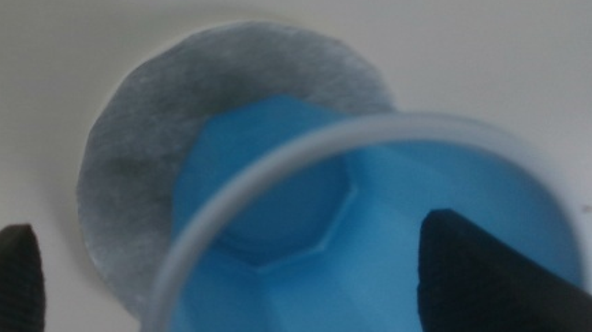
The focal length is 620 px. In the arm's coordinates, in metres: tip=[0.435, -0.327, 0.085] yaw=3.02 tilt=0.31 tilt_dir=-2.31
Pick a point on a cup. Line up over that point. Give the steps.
Cup: pixel (324, 205)
Where the gripper would land: (196, 186)
Error right in the picture ≈ 0.040 m
Error up in the picture ≈ -0.011 m
Picture right, in the arm's axes = (cos(yaw), sin(yaw)) = (cos(3.02), sin(3.02)) = (-0.993, 0.121)
Picture up, in the arm's axes = (-sin(yaw), cos(yaw)) = (-0.121, -0.993)
Move = error right × picture right + error up × picture up = 0.040 × (-0.993, 0.121) + (-0.011) × (-0.121, -0.993) = (-0.038, 0.016) m
New position = tip + move = (0.435, -0.327) + (-0.038, 0.016) = (0.397, -0.311) m
Distance to move = √((-0.038)² + 0.016²) = 0.041 m
Lined up to begin with (within 0.02 m)? 0.041 ≥ 0.02, so no
